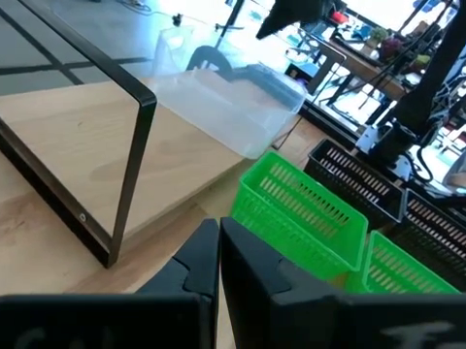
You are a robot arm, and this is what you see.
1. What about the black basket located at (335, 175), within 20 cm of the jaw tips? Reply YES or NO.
NO.
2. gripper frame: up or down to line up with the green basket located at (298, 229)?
Down.
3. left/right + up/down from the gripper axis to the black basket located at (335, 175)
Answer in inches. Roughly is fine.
Right by 8 in, down by 4 in.
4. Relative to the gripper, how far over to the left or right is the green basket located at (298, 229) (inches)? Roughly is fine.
Right by 4 in.
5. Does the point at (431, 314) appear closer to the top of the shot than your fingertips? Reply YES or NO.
NO.
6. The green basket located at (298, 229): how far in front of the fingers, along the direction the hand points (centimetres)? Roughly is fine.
20 cm.
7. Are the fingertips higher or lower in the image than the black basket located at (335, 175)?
Lower.
